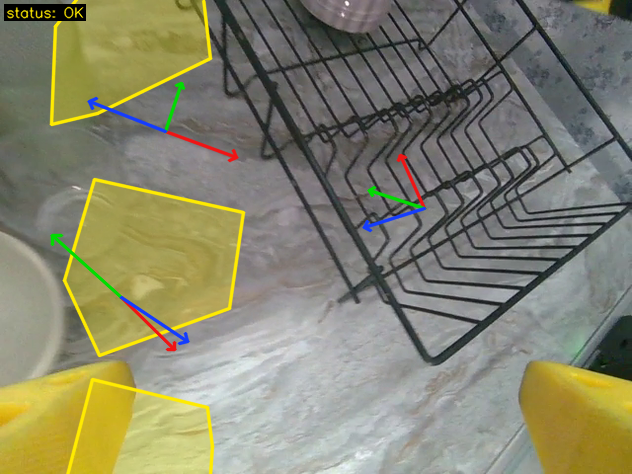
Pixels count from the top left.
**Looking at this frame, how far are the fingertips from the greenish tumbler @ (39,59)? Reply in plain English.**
Right now, the greenish tumbler @ (39,59) is 9.3 inches from the gripper tips.

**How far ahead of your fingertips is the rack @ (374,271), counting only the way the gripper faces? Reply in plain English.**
In the gripper's forward direction, the gap from the tips to the rack @ (374,271) measures 5.3 inches.

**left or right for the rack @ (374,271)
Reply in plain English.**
To center on the rack @ (374,271), the arm must translate right.

